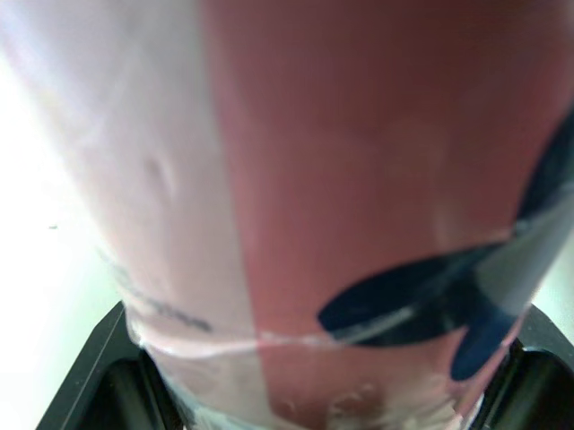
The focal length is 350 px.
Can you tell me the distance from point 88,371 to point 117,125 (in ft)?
0.148

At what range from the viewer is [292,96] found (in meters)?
0.054

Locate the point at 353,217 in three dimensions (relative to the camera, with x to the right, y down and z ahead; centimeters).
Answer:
(1.1, 0.1, 5.7)

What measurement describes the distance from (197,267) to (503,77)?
0.073 meters

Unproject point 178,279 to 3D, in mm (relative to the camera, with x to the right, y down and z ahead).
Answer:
(-19, 12, 62)

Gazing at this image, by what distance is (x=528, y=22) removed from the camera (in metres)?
0.071

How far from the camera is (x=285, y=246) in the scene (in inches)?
2.18

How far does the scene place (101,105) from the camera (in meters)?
0.065

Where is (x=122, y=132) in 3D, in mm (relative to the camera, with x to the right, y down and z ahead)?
(-29, -14, 63)

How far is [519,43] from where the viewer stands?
0.071m

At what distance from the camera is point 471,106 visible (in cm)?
6.6

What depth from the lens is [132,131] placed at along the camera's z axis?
6.2 centimetres

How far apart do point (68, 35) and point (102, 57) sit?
0.035 ft

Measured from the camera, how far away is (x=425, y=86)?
0.058 m

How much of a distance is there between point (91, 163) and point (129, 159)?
0.040 feet

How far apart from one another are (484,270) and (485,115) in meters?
0.033

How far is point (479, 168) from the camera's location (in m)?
0.072
